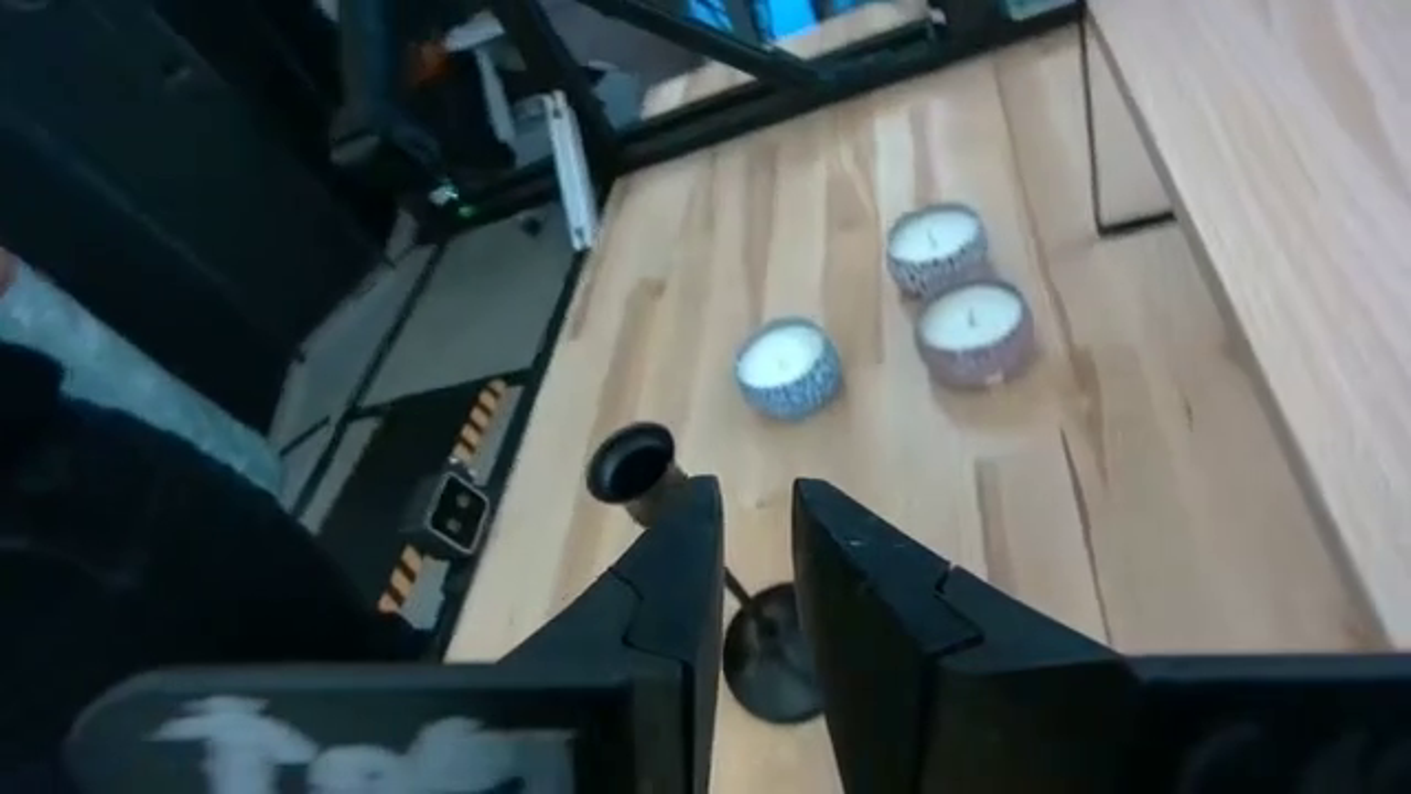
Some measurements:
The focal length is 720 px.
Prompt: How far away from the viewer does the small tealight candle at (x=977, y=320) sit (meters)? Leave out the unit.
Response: 0.386

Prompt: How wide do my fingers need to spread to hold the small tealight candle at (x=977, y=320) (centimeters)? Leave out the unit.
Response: 5.8

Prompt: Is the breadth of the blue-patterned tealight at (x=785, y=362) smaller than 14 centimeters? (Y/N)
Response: Y

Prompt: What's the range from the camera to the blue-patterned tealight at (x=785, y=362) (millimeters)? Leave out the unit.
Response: 425

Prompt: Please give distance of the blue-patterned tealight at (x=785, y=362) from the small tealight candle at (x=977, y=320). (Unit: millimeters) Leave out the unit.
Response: 108

